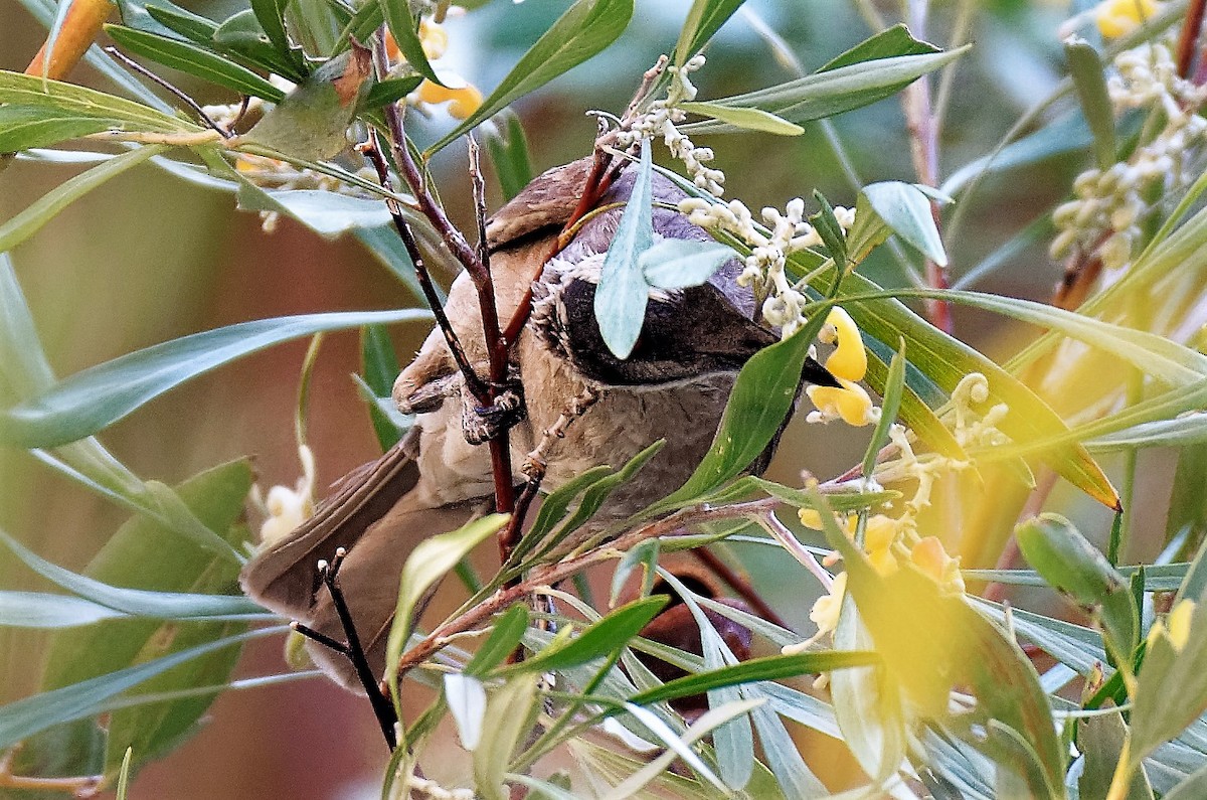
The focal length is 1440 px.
Input: what is distance of the surface at x=605, y=426 to the camera
Answer in centimetres. Use a full sentence.
Output: In camera coordinates, the surface at x=605, y=426 has a depth of 33.4 cm.
Input: Say how far the bird at x=549, y=384 is from the green leaf at x=161, y=589. Answer in centimetres. Use a full sentence.
Output: The distance of the bird at x=549, y=384 from the green leaf at x=161, y=589 is about 10.9 cm.
Input: Please report the distance between the lens and the green leaf at x=161, y=589. Answer in centimetres. Use a full sentence.
Output: The green leaf at x=161, y=589 lies at roughly 35.2 cm from the camera.
